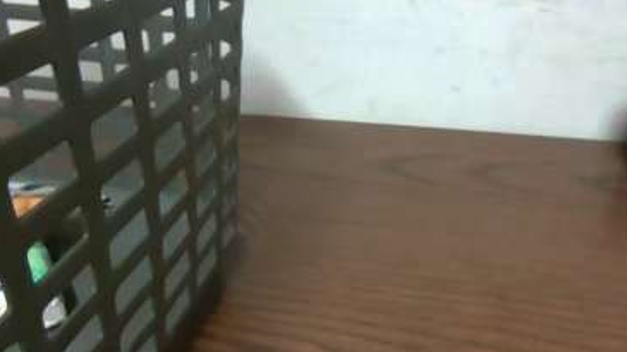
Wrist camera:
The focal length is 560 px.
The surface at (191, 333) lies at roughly 33.7 cm from the camera.
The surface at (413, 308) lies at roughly 35.4 cm from the camera.
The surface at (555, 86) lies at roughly 56.0 cm from the camera.
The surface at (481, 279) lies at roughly 37.6 cm from the camera.
